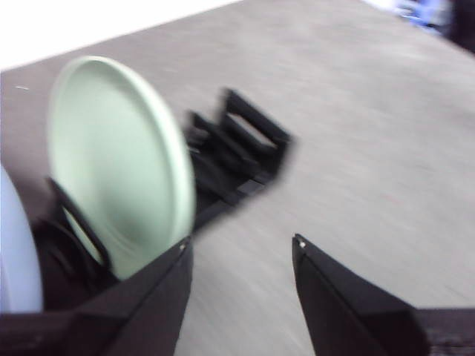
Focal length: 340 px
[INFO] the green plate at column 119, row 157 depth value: 12.1 inches
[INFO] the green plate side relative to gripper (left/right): left
